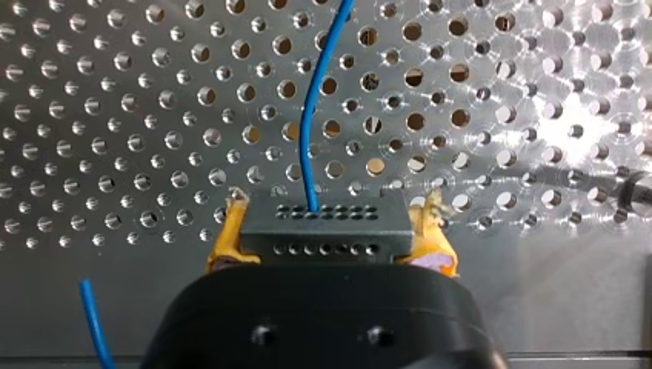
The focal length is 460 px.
Looking at this photo, what's the depth of the spot at pixel [411, 337]? No need to be exact.
7 centimeters
Looking at this photo, what's the depth of the black connector at [326, 231]? No need to be exact.
12 centimeters
Looking at this photo, what's the depth of the spot at pixel [465, 345]? No need to be exact.
7 centimeters
